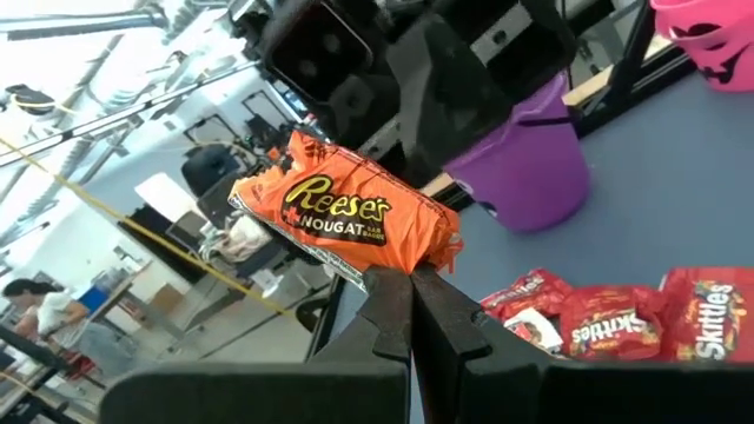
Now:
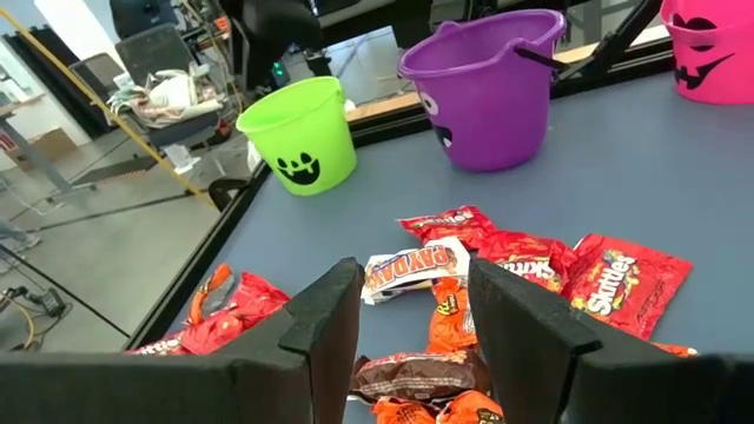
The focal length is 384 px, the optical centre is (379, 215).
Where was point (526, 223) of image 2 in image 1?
[601, 272]
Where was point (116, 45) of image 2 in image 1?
[196, 202]
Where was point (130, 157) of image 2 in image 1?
[225, 292]
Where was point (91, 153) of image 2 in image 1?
[194, 298]
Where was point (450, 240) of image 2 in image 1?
[528, 313]
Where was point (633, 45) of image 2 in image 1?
[647, 58]
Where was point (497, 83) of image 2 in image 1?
[520, 152]
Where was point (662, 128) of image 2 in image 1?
[711, 131]
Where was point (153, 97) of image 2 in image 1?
[233, 235]
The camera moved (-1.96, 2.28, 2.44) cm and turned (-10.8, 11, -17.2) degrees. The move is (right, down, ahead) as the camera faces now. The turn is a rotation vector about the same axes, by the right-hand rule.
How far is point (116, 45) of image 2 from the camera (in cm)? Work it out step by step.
Same point in image 1: (196, 202)
Lens distortion: small
Corrected for the turn = (196, 202) rotated by (10.8, -11, 17.2) degrees = (112, 47)
Shift in x = 112 - 116 = -4 px, too small to triangulate
Estimated depth ≈ 279.3 cm
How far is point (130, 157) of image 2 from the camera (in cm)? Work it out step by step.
Same point in image 1: (225, 292)
Lens distortion: small
Corrected for the turn = (225, 292) rotated by (10.8, -11, 17.2) degrees = (127, 159)
Shift in x = 127 - 130 = -3 px, too small to triangulate
Estimated depth ≈ 414.9 cm
